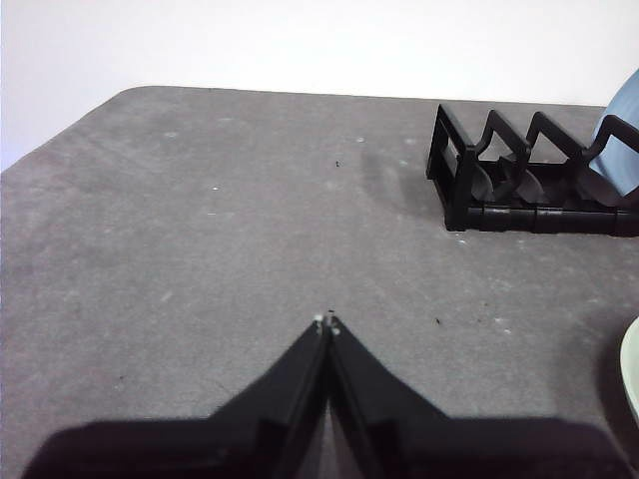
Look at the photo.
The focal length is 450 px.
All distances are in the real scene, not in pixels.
Going straight from point [494, 366] to point [137, 416] covers 8.1 inches.
From where the picture was taken, point [502, 364] is about 10.9 inches away.
Measured from the camera, point [437, 362] is 10.9 inches away.
The direct distance between point [545, 462] and point [68, 55] works out to 33.4 inches.
Between point [68, 55] and point [137, 416], the one closer to the camera is point [137, 416].
Point [494, 366] has a depth from the camera of 10.9 inches.
Point [407, 316] and point [545, 462] differ in depth, and the closer of them is point [545, 462].
